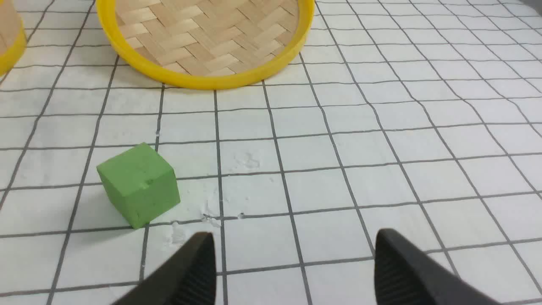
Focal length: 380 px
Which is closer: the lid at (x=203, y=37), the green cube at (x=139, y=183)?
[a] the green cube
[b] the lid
a
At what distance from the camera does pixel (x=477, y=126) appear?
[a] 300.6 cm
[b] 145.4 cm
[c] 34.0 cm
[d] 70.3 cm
c
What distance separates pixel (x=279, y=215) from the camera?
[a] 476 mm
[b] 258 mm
b
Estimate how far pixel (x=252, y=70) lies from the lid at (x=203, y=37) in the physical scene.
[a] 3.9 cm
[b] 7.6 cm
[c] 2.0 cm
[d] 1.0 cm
b
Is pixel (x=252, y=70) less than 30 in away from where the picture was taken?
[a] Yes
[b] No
a
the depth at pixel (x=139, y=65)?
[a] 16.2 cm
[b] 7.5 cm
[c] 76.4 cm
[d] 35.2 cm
d
